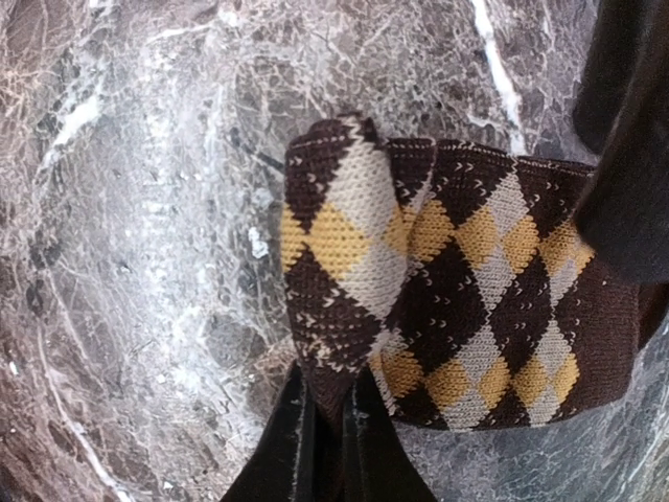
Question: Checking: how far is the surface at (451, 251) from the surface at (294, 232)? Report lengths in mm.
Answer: 42 millimeters

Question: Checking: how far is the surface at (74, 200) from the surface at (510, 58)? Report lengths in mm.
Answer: 137 millimeters

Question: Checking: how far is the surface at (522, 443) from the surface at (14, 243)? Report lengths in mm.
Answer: 195 millimeters

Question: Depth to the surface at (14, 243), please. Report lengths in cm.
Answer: 8.5 centimeters

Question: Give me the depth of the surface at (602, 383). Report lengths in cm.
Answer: 9.1 centimeters

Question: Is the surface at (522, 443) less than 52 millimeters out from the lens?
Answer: No

